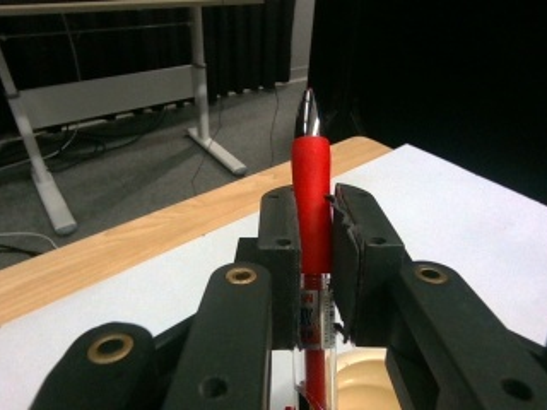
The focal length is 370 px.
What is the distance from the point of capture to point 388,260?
7.3cm

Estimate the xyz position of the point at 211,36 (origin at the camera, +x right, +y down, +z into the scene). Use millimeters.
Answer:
(-369, -1001, 2207)

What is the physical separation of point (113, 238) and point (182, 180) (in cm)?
126.9

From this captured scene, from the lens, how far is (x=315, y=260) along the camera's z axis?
9.7cm

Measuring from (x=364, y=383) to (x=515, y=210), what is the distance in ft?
1.315

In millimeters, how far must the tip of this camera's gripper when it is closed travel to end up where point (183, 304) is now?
262

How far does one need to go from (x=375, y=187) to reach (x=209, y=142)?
148.1cm

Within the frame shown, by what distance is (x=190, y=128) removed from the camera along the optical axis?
2027mm

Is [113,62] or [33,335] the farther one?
[113,62]

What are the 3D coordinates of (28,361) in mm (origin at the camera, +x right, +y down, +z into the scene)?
(-193, 123, 292)

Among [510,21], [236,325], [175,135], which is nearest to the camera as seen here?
[236,325]

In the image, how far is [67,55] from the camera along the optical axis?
65.65 inches

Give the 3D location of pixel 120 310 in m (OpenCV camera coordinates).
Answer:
(-0.138, 0.095, 0.335)

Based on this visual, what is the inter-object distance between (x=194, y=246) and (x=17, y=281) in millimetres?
180

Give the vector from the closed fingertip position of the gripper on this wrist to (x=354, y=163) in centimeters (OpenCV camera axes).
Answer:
(12.3, -7.7, 50.0)

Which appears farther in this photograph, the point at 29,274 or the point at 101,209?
the point at 101,209

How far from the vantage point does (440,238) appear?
0.435 meters

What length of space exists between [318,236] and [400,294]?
0.033m

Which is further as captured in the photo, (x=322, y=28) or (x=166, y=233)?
(x=322, y=28)

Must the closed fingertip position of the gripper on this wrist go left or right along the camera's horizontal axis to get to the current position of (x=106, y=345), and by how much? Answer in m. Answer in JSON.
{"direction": "left", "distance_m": 0.037}

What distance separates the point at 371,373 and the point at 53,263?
1.164 ft

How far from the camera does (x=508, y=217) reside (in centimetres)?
47.4

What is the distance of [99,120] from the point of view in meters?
2.111

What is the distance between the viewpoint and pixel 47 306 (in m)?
0.335

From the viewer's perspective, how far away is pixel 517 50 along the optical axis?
35.21 inches

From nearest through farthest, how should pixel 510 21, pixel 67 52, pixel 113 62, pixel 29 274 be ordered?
1. pixel 29 274
2. pixel 510 21
3. pixel 67 52
4. pixel 113 62

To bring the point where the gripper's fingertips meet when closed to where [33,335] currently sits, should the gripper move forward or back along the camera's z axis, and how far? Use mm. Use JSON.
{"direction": "forward", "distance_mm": 198}
